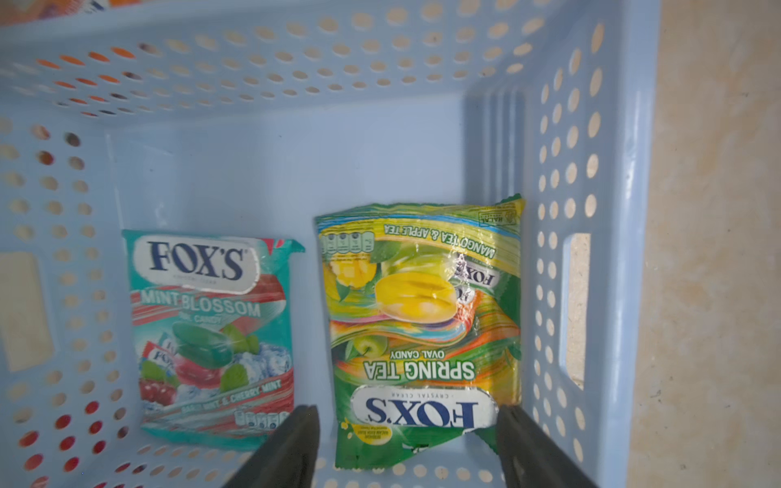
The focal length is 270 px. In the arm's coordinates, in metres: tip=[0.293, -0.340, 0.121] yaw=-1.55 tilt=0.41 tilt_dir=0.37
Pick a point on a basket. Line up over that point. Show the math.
Basket: pixel (237, 117)
Going straight down, the gripper lands at: (416, 335)
Error right in the image ≈ -0.117 m
Error up in the image ≈ 0.128 m
Image right, in the arm's axes = (cos(yaw), sin(yaw)) = (cos(-1.55), sin(-1.55)) = (0.021, -1.000)
Image up, in the arm's axes = (-sin(yaw), cos(yaw)) = (1.000, 0.021)
Move = error right × image right + error up × image up = -0.117 × (0.021, -1.000) + 0.128 × (1.000, 0.021) = (0.126, 0.120) m
Target = tip + move = (0.293, -0.340) + (0.126, 0.120) = (0.419, -0.220) m
Distance to move = √(0.126² + 0.120²) = 0.174 m
Lined up already (within 0.02 m)? 0.174 ≥ 0.02, so no
